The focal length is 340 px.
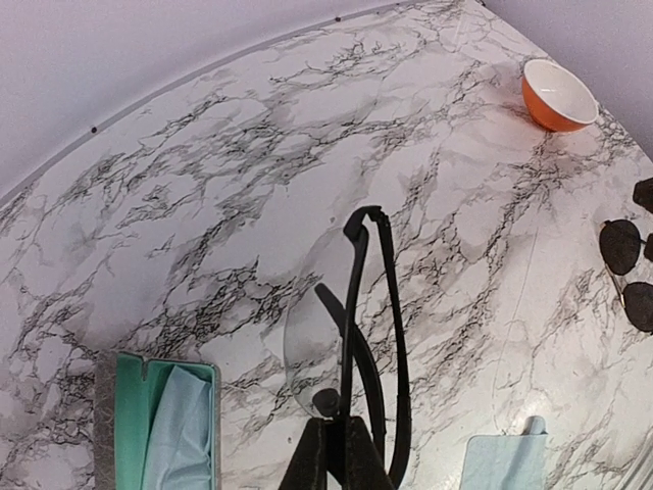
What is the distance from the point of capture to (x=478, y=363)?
0.909ft

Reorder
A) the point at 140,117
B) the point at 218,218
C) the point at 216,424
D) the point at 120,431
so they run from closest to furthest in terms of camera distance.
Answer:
the point at 120,431, the point at 216,424, the point at 218,218, the point at 140,117

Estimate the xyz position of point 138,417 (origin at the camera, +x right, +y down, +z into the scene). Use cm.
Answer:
(-15.4, 13.1, 22.2)

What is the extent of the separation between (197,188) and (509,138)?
0.369 meters

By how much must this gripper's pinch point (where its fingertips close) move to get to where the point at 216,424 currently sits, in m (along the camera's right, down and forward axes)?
(-0.095, 0.086, 0.152)

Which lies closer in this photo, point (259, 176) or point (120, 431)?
point (120, 431)

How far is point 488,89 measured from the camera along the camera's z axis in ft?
1.333

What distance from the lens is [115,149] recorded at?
0.353 meters

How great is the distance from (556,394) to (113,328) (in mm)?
429

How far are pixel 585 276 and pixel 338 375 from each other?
28.6cm

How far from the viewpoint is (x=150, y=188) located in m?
0.333

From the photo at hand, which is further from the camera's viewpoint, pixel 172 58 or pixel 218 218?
pixel 172 58

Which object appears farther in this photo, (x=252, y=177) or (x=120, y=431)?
(x=252, y=177)

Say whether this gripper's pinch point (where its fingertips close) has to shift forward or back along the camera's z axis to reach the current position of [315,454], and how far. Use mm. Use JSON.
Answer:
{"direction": "back", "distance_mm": 22}

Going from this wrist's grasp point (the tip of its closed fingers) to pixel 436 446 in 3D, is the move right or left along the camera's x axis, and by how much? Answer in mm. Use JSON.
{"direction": "right", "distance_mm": 86}

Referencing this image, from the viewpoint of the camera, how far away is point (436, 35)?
0.449 m

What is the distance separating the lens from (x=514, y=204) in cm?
33.8

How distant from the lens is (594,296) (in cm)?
30.2

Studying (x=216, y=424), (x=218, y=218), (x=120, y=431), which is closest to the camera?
(x=120, y=431)

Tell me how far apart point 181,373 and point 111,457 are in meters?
0.093

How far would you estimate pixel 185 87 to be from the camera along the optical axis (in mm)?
391

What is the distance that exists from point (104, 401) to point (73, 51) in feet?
1.265

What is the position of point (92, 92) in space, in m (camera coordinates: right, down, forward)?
(-0.314, -0.208, 0.341)

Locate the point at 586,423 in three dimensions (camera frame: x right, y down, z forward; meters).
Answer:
(0.255, 0.172, 0.253)

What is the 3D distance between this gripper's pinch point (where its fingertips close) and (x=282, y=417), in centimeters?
18.9

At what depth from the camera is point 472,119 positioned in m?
0.381

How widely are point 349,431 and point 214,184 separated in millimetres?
307
